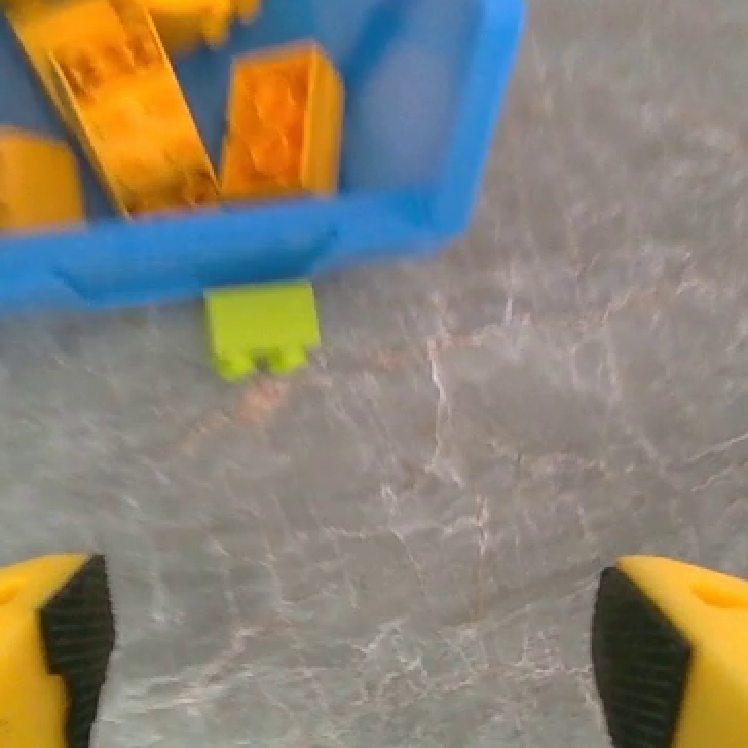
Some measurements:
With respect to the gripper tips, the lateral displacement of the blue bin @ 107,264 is 6 cm left.
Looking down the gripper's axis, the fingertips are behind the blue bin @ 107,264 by 12 cm.
